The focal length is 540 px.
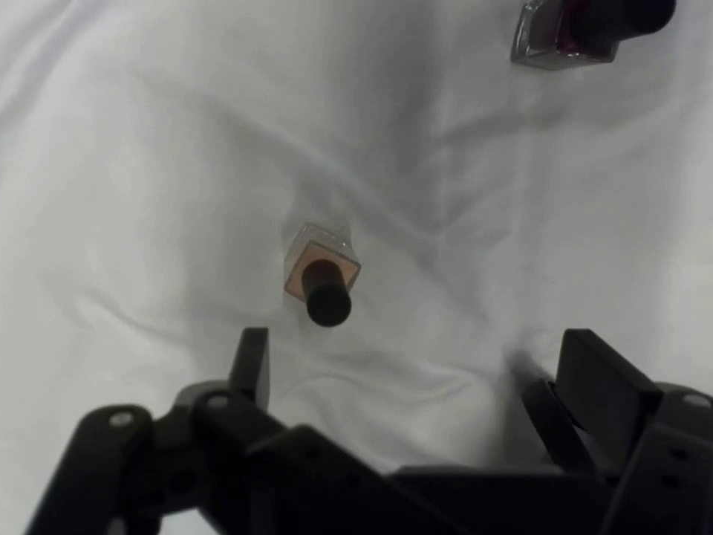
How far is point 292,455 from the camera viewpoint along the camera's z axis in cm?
9.0

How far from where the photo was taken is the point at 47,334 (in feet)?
0.889

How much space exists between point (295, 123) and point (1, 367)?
19.9 cm

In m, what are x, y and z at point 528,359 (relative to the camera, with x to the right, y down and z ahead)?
(0.094, 0.051, 0.308)

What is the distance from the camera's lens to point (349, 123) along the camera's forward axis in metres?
0.262

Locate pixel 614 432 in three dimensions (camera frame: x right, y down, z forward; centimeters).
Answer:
(6.2, 4.0, 13.7)

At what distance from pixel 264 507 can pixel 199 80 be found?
0.685 ft

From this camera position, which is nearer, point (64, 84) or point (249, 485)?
point (249, 485)

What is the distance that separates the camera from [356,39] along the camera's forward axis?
25.4 centimetres

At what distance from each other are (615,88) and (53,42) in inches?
10.36

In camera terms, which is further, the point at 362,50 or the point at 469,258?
the point at 469,258

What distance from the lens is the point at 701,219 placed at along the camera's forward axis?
0.297m

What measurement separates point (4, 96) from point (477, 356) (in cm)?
26.8

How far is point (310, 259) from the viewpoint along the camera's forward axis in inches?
9.18

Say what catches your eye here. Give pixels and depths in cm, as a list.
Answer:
- beige bottle (322,273): 21.9 cm
- tall round black cap (328,304): 20.7 cm

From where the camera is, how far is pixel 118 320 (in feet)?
0.898

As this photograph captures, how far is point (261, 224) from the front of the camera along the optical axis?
0.270m

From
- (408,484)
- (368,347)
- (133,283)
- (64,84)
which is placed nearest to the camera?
(408,484)
